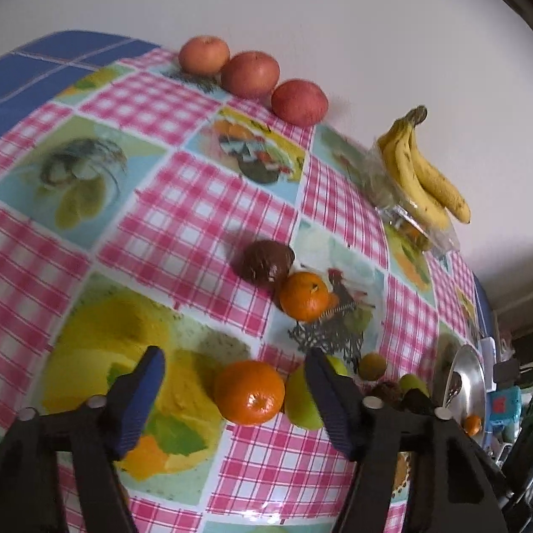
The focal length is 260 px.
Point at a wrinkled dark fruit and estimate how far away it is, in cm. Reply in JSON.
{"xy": [265, 266], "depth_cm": 16.0}
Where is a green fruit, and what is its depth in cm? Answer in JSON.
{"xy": [410, 381], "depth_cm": 18.5}
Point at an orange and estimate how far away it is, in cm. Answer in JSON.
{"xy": [248, 389], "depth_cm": 12.4}
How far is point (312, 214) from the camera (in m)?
0.23
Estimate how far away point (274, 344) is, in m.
0.17
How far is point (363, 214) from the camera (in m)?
0.27
